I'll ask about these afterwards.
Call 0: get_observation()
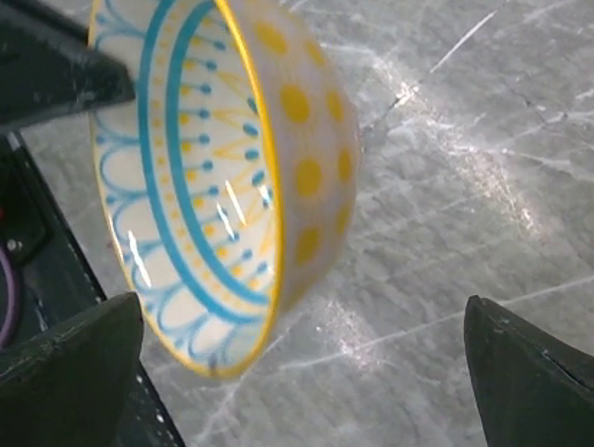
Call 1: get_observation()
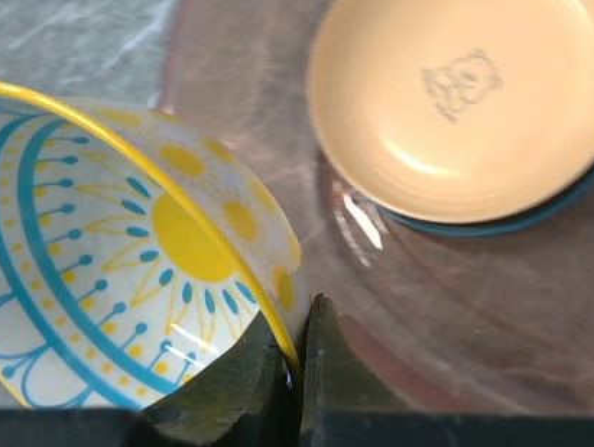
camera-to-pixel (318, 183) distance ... 44.0cm.
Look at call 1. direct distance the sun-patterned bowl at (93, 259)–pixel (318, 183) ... 27.4cm.
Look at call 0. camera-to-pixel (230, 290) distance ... 19.3cm.
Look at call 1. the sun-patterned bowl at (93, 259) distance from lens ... 18.2cm.
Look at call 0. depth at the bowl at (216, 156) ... 20.8cm.
